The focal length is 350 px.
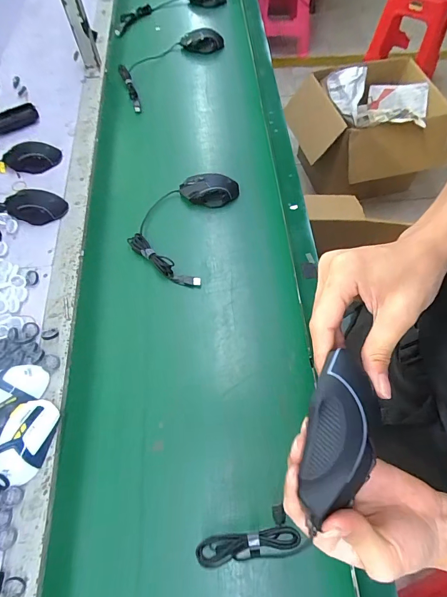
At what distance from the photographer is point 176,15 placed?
1.12 m

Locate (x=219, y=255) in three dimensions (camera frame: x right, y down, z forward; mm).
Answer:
(-6, -79, 680)

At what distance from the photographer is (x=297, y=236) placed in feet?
2.30

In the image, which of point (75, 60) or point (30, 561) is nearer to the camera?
point (30, 561)

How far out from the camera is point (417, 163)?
1436mm

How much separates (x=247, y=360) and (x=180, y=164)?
487 mm

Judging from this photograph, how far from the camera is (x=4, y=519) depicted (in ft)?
1.53

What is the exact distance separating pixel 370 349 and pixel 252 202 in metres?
0.62

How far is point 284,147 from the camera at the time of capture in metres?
0.82

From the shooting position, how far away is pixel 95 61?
96.5 cm

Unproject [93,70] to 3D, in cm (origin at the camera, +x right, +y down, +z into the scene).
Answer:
(-32.9, -57.8, 96.9)

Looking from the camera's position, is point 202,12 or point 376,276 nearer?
point 376,276

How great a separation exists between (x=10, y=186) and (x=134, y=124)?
0.31 metres

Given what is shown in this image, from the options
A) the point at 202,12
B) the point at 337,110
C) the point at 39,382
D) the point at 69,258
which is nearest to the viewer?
the point at 39,382

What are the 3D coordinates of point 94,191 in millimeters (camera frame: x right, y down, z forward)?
(-269, -221, 776)

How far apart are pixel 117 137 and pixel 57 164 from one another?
15.0 cm

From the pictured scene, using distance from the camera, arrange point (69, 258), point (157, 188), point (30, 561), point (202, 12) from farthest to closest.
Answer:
point (202, 12), point (157, 188), point (69, 258), point (30, 561)

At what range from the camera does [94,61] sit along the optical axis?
963 mm

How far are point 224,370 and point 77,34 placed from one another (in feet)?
2.93

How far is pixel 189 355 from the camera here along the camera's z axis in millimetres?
593

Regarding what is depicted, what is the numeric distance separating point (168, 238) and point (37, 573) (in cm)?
54.7

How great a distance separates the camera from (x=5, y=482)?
0.48m

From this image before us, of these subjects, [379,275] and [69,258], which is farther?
[69,258]
